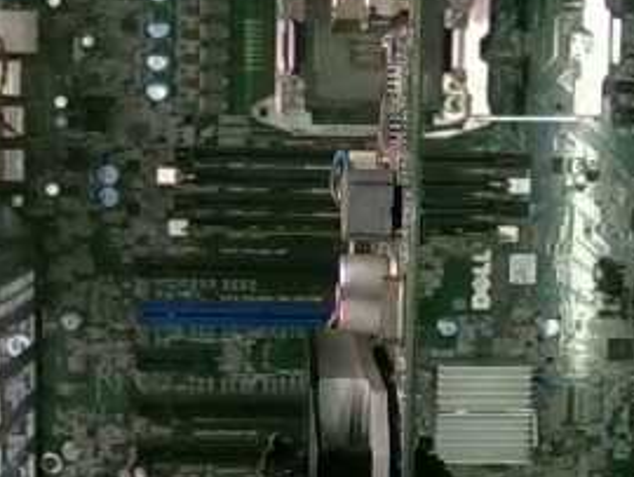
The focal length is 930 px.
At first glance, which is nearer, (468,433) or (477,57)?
(477,57)

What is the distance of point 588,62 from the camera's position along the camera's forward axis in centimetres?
35.4

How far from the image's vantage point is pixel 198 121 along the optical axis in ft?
1.30

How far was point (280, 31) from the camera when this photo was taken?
1.284 ft

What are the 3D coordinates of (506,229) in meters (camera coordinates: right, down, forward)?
(0.082, -0.004, 0.402)

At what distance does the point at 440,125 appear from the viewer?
0.40 metres

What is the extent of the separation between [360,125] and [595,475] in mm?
190

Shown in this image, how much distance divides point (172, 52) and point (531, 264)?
0.18 m

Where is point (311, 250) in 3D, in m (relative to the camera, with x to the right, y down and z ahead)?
(-0.003, 0.005, 0.404)

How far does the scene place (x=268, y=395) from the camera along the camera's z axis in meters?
0.41

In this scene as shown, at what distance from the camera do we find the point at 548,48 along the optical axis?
15.68 inches

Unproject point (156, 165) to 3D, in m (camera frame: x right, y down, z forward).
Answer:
(-0.070, -0.032, 0.399)

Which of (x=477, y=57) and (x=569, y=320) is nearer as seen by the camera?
(x=477, y=57)

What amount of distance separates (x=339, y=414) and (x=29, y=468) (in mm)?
300

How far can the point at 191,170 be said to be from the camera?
15.60 inches

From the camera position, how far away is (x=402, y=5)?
0.452 feet

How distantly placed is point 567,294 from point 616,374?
0.04 meters

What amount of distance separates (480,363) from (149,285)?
150mm

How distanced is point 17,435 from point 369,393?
0.932ft

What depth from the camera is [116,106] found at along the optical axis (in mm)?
396
